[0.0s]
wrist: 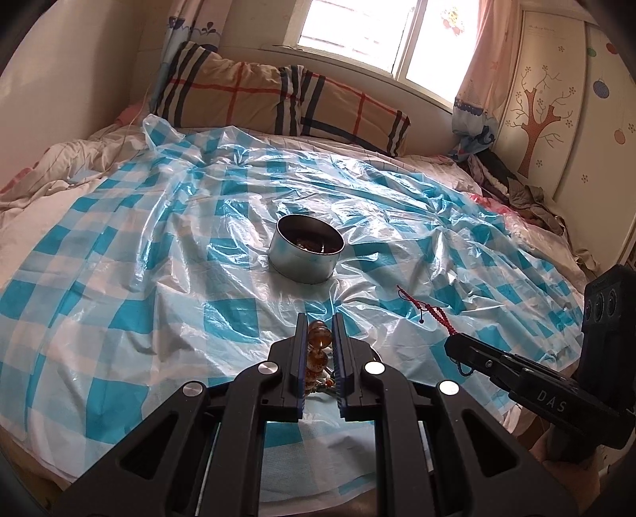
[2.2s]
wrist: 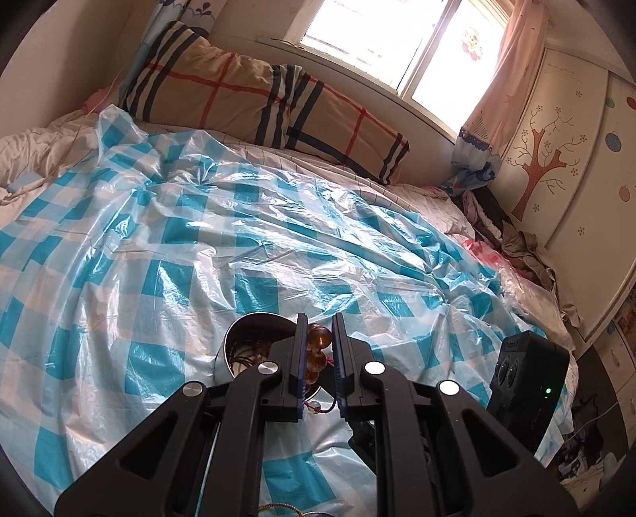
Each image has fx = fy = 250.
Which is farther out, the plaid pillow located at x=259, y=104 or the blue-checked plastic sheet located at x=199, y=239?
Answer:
The plaid pillow.
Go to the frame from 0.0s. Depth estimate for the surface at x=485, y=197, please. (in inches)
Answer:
39.8 inches.
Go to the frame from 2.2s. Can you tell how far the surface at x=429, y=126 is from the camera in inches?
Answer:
42.1 inches.
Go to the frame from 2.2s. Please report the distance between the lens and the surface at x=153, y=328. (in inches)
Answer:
7.6 inches.
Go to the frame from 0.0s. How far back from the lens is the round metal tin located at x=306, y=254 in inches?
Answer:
11.8 inches.
